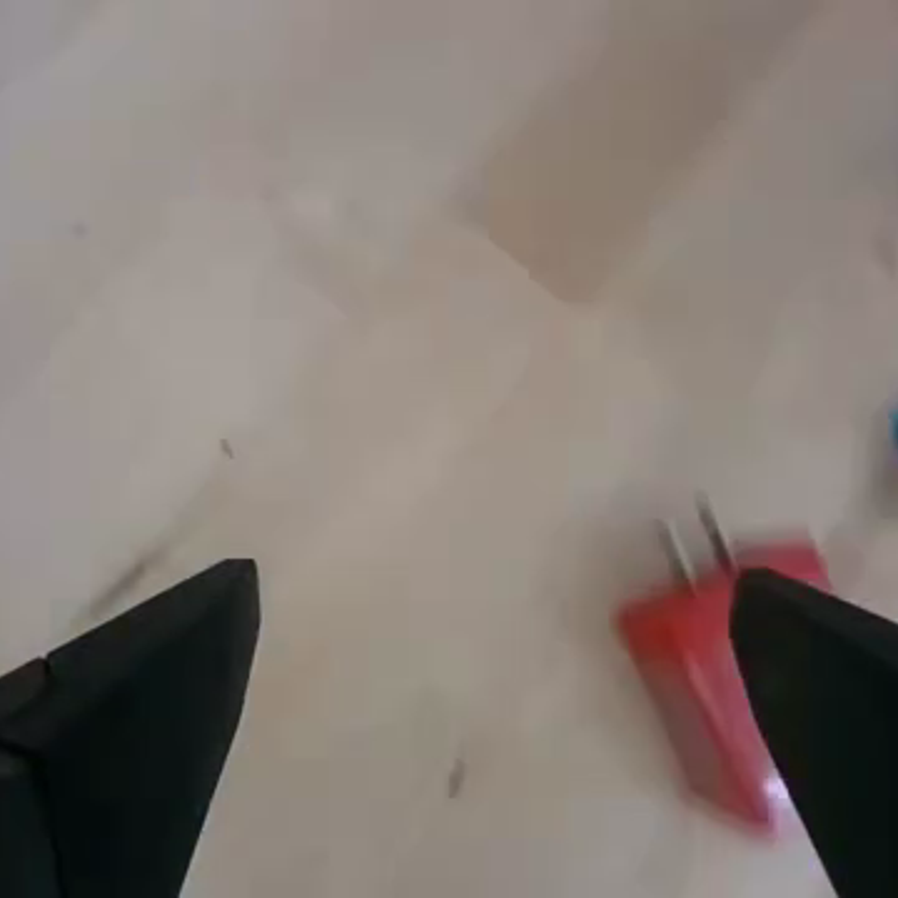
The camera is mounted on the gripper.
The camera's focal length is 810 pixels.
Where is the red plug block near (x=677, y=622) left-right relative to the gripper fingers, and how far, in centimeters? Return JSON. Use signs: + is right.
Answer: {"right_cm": 4.9}
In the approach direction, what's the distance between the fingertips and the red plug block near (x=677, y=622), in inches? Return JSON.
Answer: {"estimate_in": 2.5}
